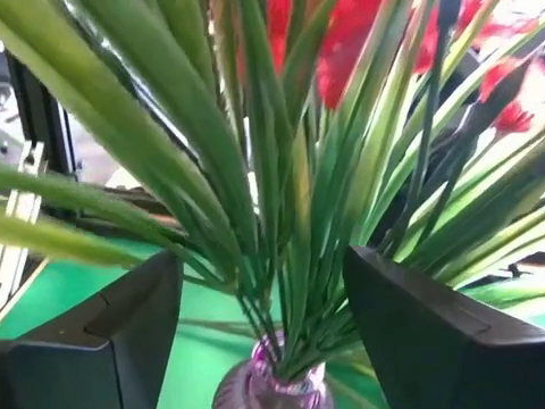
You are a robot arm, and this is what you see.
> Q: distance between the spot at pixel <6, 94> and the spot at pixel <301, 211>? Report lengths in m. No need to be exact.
Approximately 2.19 m.
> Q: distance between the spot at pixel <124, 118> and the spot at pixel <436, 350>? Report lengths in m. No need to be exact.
Approximately 0.08 m.
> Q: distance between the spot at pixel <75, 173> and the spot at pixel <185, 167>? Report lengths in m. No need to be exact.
Approximately 0.32 m.
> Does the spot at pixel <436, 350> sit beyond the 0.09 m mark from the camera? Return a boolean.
false
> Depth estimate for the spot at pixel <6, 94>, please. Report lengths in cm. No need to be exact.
Close to 173 cm.
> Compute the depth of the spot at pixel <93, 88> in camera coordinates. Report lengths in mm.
71 mm or so.
